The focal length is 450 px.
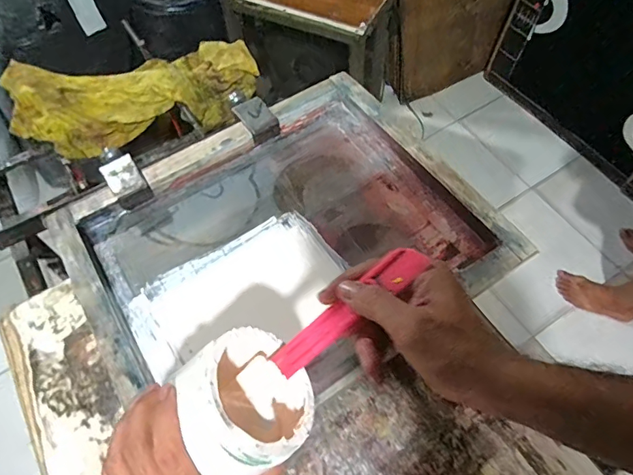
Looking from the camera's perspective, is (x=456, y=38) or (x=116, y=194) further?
(x=456, y=38)

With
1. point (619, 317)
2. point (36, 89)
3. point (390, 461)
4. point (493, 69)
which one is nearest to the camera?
point (390, 461)

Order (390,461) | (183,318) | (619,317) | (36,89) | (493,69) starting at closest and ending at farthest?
(390,461) → (183,318) → (36,89) → (619,317) → (493,69)

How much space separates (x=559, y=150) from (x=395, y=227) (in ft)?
4.41

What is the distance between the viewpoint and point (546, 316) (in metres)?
1.43

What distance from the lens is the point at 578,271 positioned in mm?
1482

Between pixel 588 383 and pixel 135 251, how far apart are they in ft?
2.01

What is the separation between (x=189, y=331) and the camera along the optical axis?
62.0 cm

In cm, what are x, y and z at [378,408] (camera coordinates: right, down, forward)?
(8.1, 22.4, 58.9)

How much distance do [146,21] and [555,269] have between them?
60.12 inches

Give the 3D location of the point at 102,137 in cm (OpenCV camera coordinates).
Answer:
(-39.5, -18.3, 82.7)

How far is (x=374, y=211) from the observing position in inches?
28.30

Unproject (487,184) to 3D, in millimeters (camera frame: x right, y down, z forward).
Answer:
(636, -198, 1675)

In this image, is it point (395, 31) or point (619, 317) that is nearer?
point (619, 317)

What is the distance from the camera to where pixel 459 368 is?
0.28 metres

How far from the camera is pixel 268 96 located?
5.952ft

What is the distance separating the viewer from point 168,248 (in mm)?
693

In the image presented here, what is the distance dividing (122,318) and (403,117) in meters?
1.44

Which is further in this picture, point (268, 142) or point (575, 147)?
point (575, 147)

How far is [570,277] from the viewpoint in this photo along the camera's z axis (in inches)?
56.53

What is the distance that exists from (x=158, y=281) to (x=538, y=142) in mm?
1615

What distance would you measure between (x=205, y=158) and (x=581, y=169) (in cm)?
151.0

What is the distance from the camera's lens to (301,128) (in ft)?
2.68
